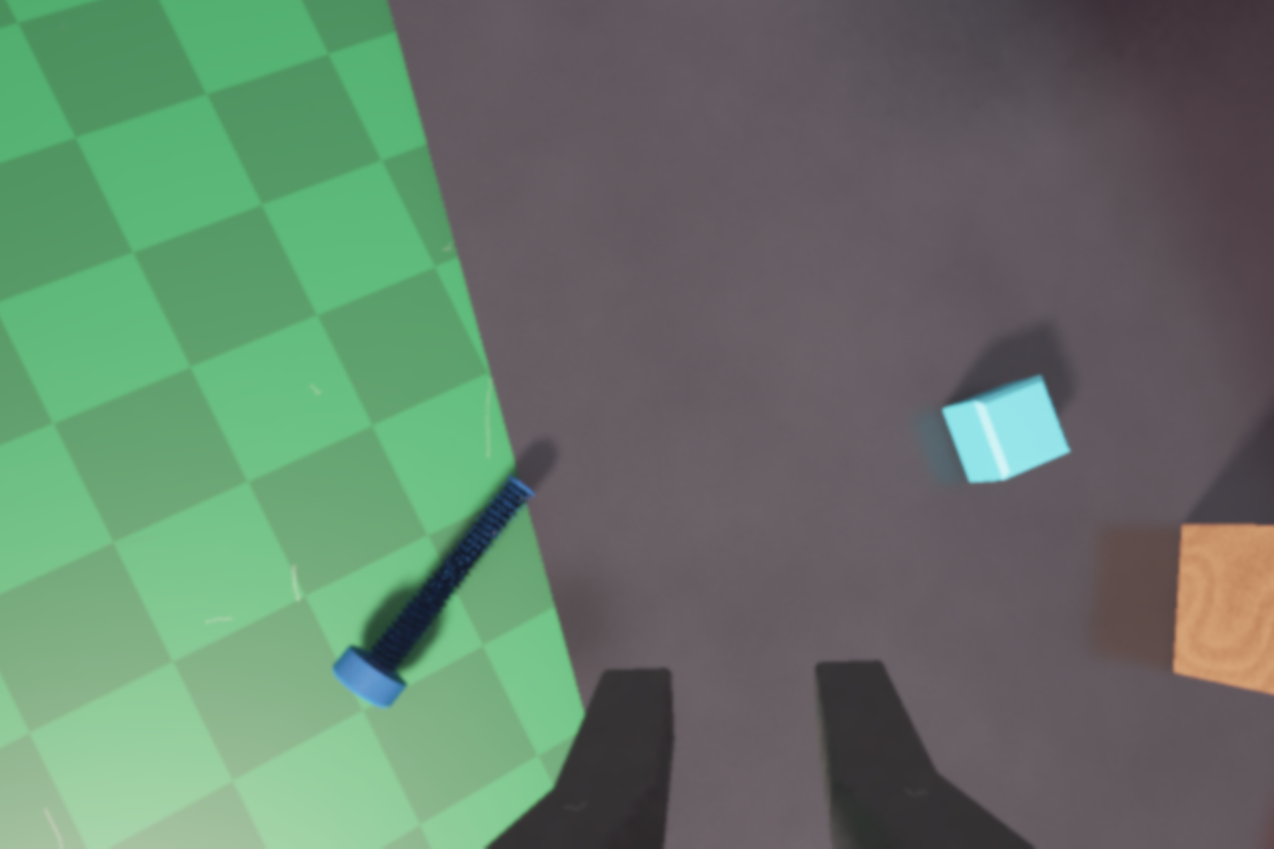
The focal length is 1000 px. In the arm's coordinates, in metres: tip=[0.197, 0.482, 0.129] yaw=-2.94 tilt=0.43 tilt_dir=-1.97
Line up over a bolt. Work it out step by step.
Bolt: at (380, 664)
Going straight down, the gripper lands at: (603, 607)
Gap right in the picture ≈ -0.048 m
Gap up in the picture ≈ -0.007 m
Picture right, in the arm's axes = (cos(yaw), sin(yaw)) = (cos(-2.94), sin(-2.94)) = (-0.980, -0.200)
Picture up, in the arm's axes = (-sin(yaw), cos(yaw)) = (0.200, -0.980)
Move = gap right · picture right + gap up · picture up = -0.048 · (-0.980, -0.200) + (-0.007) · (0.200, -0.980) = (0.046, 0.016) m
Target = tip + move = (0.197, 0.482) + (0.046, 0.016) = (0.243, 0.498) m
Length of the move = √(0.046² + 0.016²) = 0.049 m
Lined up before moving (within 0.02 m)? 0.049 ≥ 0.02, so no
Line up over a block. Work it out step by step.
Block: at (1006, 429)
Going straight down, the gripper lands at: (603, 607)
Gap right in the picture ≈ 0.099 m
Gap up in the picture ≈ 0.040 m
Picture right, in the arm's axes = (cos(yaw), sin(yaw)) = (cos(-2.94), sin(-2.94)) = (-0.980, -0.200)
Picture up, in the arm's axes = (-sin(yaw), cos(yaw)) = (0.200, -0.980)
Move = gap right · picture right + gap up · picture up = 0.099 · (-0.980, -0.200) + 0.040 · (0.200, -0.980) = (-0.089, -0.059) m
Target = tip + move = (0.197, 0.482) + (-0.089, -0.059) = (0.108, 0.423) m
Length of the move = √((-0.089)² + (-0.059)²) = 0.107 m
Lined up before moving (within 0.02 m)? 0.107 ≥ 0.02, so no
